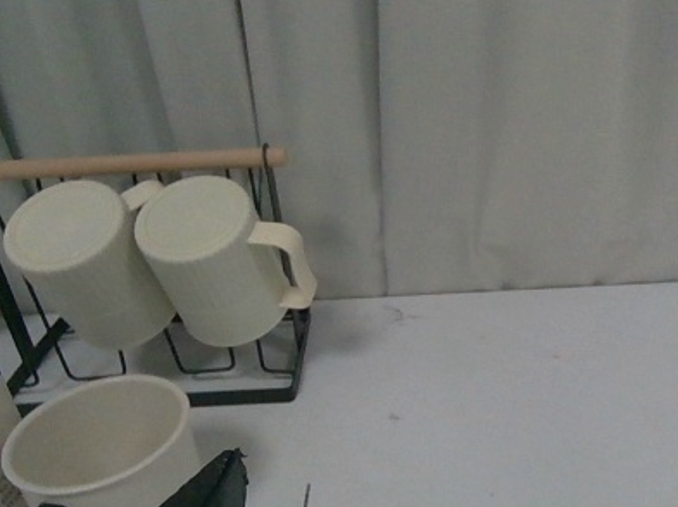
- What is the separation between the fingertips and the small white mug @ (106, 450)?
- 39.0 centimetres
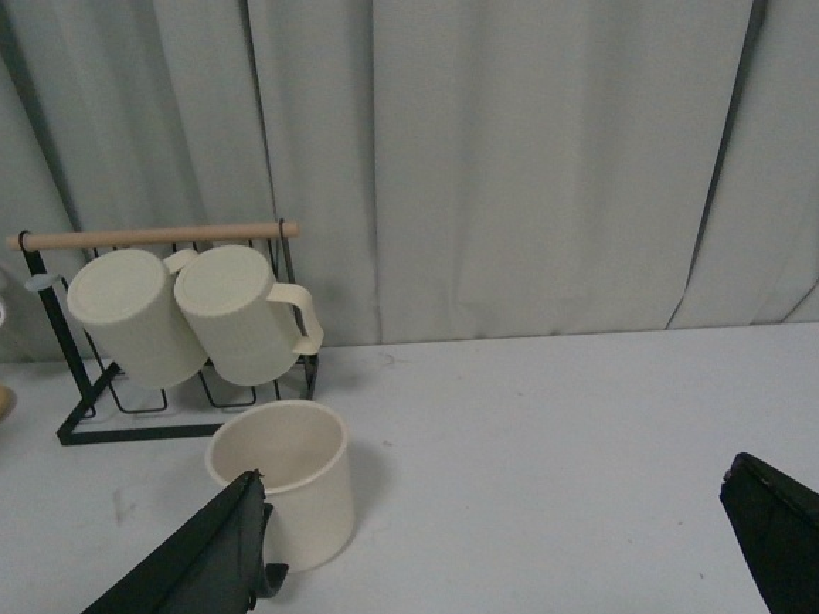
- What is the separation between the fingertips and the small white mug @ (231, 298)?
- 36.1 centimetres
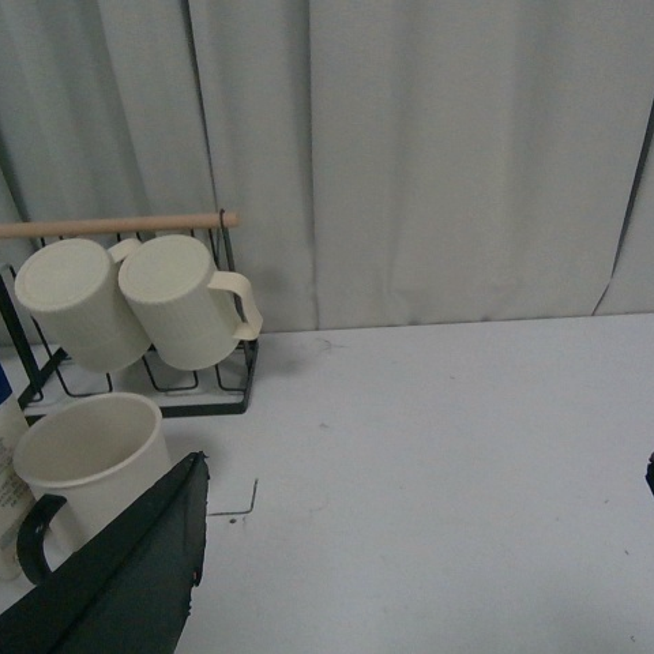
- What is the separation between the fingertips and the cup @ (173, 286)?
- 36.0 centimetres
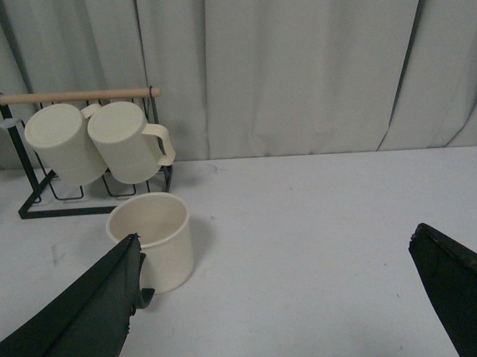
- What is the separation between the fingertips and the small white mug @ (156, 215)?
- 35.6 centimetres
